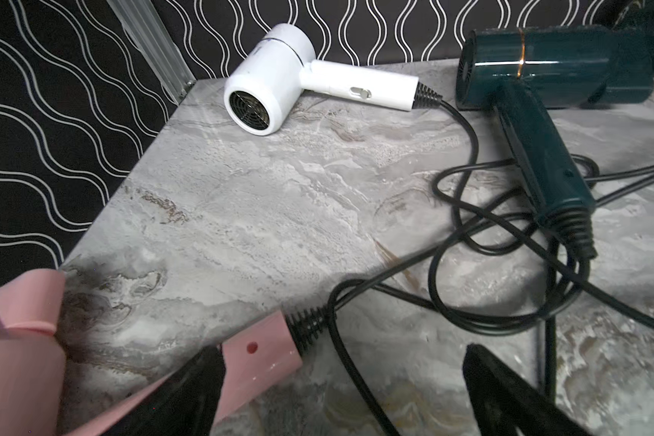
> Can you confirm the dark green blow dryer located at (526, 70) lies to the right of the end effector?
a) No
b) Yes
b
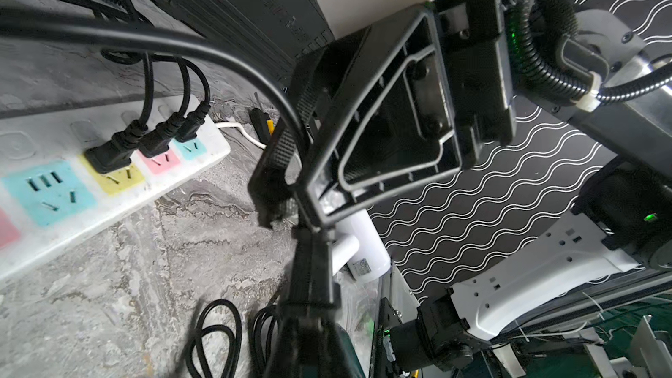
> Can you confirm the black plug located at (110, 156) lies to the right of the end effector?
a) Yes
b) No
b
